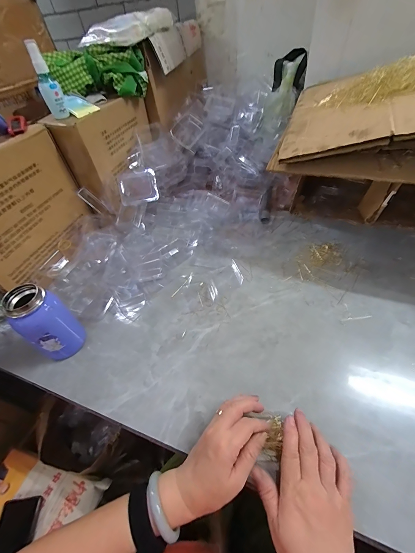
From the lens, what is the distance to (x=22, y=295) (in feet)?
1.276

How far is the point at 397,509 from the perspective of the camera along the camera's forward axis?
29.1cm

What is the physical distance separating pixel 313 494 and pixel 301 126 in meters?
0.608

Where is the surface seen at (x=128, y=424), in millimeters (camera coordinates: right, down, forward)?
(-117, 220, 368)

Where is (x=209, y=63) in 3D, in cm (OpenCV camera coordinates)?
(0.6, -75.6, 87.8)

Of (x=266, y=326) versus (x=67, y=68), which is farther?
(x=67, y=68)

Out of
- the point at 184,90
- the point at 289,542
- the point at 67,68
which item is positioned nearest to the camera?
the point at 289,542

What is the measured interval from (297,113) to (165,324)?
1.827 feet

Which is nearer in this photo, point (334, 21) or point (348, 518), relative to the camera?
point (348, 518)

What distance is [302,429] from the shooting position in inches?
12.45

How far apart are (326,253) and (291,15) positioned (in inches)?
28.67

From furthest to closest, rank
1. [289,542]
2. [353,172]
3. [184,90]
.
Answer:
[184,90] > [353,172] > [289,542]

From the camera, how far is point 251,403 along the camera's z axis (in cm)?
32.9

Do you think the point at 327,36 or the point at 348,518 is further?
the point at 327,36

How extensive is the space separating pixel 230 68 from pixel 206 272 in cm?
78.0

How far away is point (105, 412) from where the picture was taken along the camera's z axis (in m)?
0.381

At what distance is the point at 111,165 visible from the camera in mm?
618

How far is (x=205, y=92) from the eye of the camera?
77.9 centimetres

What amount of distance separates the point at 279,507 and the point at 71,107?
779 millimetres

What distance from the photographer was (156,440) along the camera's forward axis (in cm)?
36.1

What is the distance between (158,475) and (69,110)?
0.697m

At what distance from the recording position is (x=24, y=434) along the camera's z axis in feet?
2.207

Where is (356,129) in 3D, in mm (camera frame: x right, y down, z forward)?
(255, -251, 424)
